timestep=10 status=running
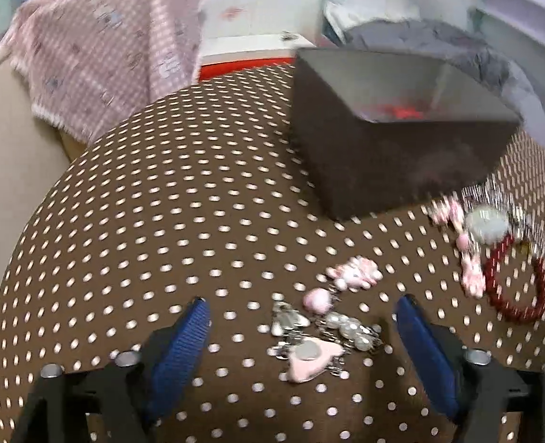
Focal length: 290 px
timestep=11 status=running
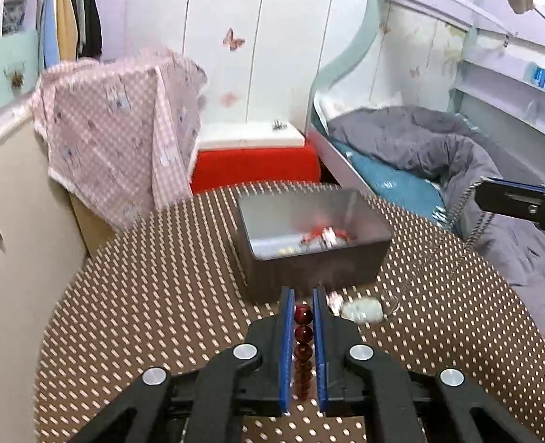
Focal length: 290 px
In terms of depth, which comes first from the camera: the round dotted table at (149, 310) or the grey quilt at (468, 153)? The round dotted table
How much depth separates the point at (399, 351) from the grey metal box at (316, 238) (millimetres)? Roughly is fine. Approximately 123 mm
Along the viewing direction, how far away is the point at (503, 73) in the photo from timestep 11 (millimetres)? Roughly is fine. Approximately 1262 mm
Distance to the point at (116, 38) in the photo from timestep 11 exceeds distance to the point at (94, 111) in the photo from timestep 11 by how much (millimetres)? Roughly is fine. Approximately 340 mm
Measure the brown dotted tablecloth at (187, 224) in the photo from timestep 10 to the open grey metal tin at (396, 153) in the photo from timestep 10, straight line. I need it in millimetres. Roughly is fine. Approximately 116 mm
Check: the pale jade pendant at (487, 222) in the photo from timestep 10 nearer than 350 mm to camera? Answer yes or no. Yes
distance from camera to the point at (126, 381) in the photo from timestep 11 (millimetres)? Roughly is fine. Approximately 199 mm
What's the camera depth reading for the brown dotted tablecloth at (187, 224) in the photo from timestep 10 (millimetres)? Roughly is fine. Approximately 160 mm
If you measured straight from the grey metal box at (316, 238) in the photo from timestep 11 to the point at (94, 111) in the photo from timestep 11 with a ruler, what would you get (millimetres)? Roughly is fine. Approximately 882 mm
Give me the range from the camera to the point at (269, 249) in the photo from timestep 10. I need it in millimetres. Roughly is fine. Approximately 151 mm
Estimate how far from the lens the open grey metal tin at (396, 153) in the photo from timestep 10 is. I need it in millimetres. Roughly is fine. Approximately 129 mm
